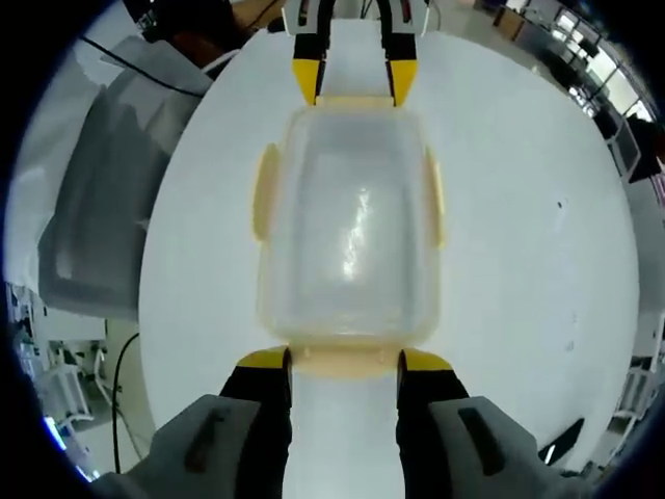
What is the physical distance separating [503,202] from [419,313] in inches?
6.47

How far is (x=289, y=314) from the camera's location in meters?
0.176

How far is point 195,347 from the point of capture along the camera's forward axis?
183mm

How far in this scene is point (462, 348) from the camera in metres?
0.175

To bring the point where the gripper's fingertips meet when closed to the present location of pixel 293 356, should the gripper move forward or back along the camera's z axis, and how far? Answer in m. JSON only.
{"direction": "back", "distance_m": 0.020}

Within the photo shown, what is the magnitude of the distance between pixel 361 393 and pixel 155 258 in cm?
28.1

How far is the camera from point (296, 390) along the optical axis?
17.4 centimetres

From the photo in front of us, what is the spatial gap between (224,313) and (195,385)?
0.104 metres

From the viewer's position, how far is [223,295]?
0.192 meters

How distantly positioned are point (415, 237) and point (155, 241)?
1.001 ft

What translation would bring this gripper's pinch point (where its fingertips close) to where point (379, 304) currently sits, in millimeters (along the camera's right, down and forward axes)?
(19, -14, 47)

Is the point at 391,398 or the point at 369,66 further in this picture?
the point at 369,66

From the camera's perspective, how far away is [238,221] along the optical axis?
20.5cm

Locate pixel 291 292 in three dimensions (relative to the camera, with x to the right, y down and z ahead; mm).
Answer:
(-42, 33, 178)

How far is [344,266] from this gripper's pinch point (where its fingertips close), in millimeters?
69

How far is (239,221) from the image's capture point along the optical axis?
20.5 centimetres

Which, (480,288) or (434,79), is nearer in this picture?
(480,288)

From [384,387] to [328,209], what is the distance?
168 mm

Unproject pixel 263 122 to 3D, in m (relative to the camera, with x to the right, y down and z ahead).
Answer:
(-0.099, -0.166, 0.230)

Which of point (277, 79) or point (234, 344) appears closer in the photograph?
point (234, 344)

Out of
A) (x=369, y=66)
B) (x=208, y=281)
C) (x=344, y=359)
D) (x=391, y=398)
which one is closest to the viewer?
(x=344, y=359)

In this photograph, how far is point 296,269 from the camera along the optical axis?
180mm

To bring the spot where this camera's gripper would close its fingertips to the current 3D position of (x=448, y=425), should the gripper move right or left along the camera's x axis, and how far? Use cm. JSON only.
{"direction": "right", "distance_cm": 2.0}

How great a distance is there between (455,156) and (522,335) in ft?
0.716

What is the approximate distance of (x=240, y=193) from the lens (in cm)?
21.1

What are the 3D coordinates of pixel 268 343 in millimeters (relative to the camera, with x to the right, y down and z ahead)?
(-68, 83, 183)

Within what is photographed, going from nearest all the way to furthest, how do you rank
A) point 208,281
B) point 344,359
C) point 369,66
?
point 344,359, point 208,281, point 369,66
